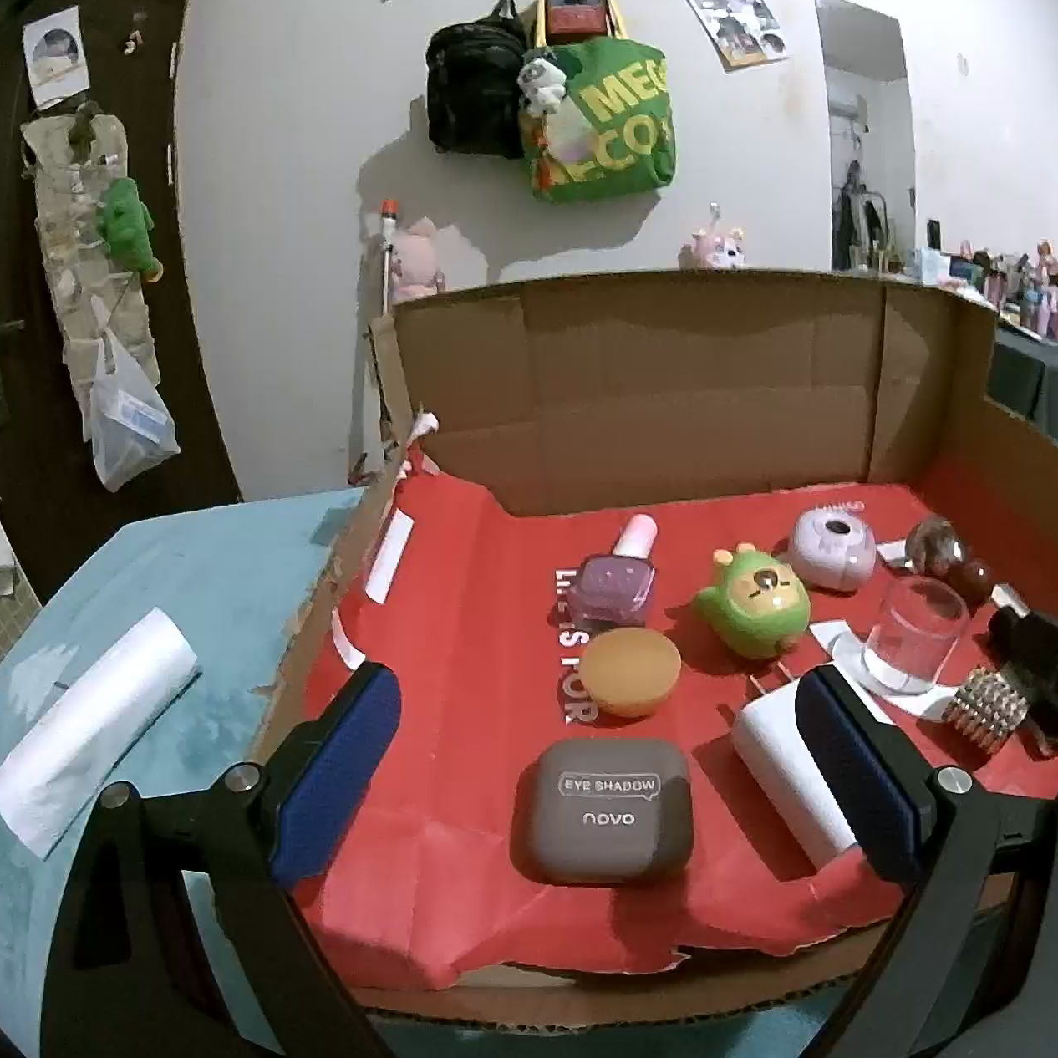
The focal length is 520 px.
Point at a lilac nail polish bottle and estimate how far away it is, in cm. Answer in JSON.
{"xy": [610, 590], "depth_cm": 21.7}
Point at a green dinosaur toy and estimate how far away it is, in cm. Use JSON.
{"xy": [755, 605], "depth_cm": 18.2}
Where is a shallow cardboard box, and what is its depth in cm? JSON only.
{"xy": [648, 386], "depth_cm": 27.3}
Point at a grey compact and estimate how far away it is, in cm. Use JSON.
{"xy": [610, 812], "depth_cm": 13.0}
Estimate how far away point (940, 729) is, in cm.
15.5
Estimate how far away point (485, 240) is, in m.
1.049
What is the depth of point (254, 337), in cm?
108.6
